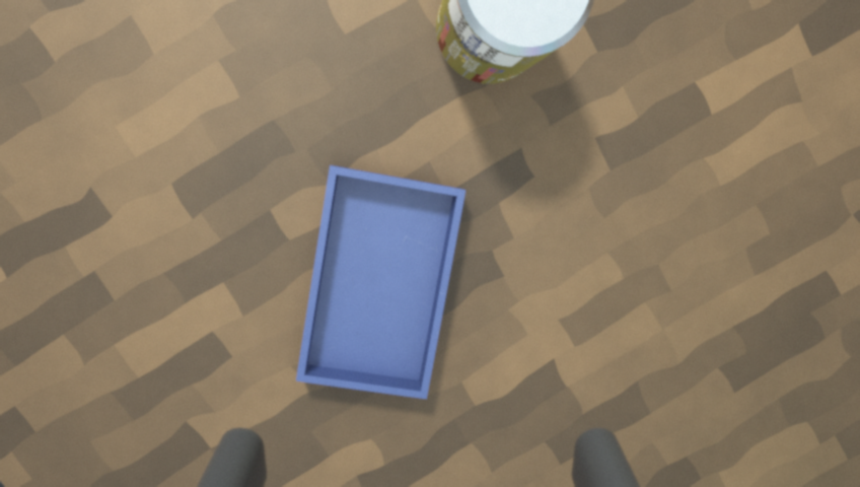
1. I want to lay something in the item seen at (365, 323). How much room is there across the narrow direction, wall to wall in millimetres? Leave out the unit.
82
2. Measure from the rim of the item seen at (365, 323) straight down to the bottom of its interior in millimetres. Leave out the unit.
21
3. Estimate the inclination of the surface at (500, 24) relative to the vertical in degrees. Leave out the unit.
90
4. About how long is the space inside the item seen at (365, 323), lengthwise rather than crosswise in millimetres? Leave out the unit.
140
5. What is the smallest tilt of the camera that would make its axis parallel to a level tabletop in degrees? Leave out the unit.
81
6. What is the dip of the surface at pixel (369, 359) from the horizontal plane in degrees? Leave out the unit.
0
